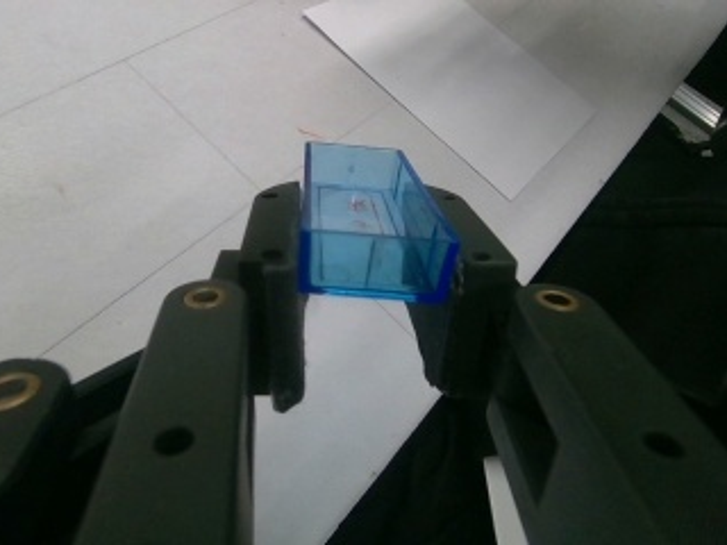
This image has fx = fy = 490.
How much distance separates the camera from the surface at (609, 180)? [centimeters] I'd say 29.8 centimeters.
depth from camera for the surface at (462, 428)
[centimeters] It's 19.9 centimeters away.
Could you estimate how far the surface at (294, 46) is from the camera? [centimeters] Approximately 25.0 centimeters.
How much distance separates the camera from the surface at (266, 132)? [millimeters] It's roughly 221 millimeters from the lens.
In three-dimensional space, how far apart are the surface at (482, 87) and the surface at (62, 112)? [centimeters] Just about 21.3 centimeters.
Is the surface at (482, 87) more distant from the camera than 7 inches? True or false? True.
